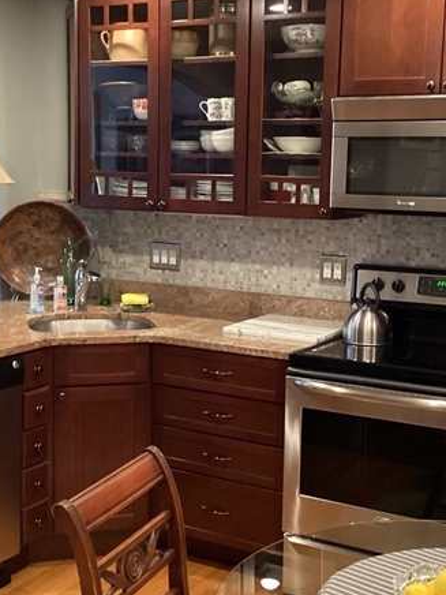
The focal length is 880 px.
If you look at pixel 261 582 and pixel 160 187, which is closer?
pixel 261 582

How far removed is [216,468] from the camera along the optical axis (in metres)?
3.32

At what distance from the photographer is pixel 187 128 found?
3.60 metres

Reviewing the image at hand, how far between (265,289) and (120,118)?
962 millimetres

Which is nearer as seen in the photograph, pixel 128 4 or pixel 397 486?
pixel 397 486

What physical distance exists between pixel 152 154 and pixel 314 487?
151cm

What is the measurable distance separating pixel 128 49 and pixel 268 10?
66 cm

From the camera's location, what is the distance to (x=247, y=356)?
10.5ft

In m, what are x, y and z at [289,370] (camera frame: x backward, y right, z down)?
(-3.08, 0.23, 0.25)

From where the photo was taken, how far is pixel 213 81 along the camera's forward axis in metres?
3.52

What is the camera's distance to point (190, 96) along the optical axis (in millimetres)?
3579

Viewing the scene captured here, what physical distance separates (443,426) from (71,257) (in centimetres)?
189

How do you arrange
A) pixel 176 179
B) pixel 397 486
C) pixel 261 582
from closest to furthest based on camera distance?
1. pixel 261 582
2. pixel 397 486
3. pixel 176 179

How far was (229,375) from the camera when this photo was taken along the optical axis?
10.6 feet

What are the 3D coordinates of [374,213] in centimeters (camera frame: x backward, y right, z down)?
(-338, 58, -32)

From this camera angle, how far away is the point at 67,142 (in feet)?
13.7

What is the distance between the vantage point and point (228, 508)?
10.8ft

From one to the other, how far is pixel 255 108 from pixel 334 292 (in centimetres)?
83

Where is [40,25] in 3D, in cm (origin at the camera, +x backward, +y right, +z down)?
(-421, -88, -130)

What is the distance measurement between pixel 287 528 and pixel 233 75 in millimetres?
1732

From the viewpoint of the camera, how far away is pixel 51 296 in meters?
4.05

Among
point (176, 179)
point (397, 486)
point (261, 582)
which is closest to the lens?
point (261, 582)
